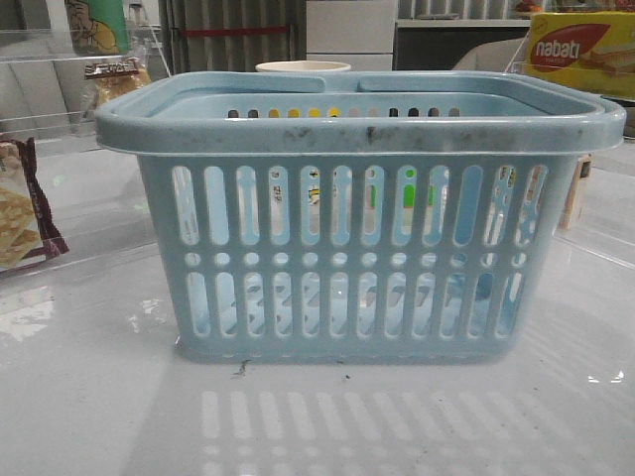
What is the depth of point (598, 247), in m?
0.528
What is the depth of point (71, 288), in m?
0.460
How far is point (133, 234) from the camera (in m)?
0.565
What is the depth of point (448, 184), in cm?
28.9
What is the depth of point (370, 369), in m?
0.355
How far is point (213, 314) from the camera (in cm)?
33.6
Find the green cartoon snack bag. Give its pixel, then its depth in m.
(96, 27), 0.589 m
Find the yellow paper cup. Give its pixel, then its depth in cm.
(295, 66), 68.1 cm
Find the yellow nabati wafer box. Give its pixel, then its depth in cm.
(593, 52), 58.1 cm
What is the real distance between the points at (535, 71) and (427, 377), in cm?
48.7
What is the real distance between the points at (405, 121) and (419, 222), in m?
0.070
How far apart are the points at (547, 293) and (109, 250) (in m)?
0.445
